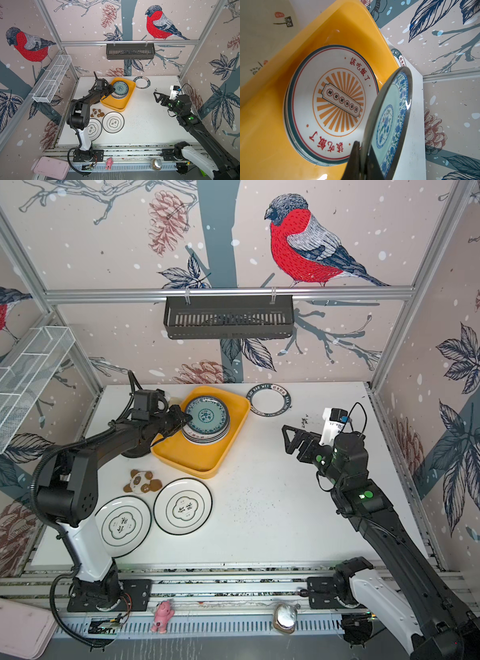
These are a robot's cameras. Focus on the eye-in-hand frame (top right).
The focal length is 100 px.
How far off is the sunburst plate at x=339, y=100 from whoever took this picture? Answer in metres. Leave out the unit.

0.173

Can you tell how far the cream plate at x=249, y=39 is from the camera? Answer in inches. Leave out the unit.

4.8

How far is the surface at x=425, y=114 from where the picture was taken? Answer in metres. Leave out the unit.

0.704

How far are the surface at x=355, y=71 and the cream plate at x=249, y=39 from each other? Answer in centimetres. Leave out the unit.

15.1

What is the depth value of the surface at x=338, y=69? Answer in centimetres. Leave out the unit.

17.4

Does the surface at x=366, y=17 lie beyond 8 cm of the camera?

yes

